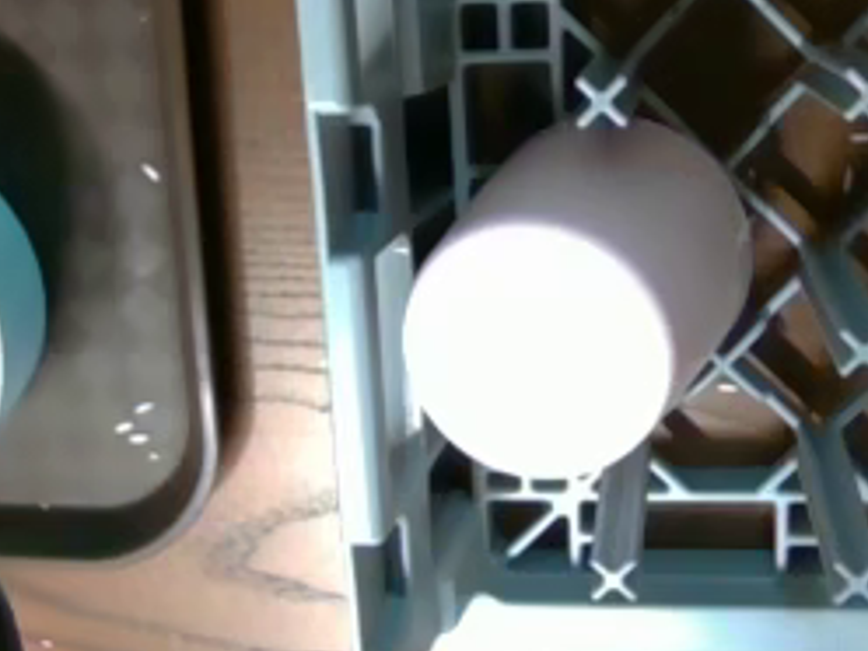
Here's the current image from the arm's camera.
How wide is the pinkish-white cup, for grasping purposes? Roughly 5.8 cm
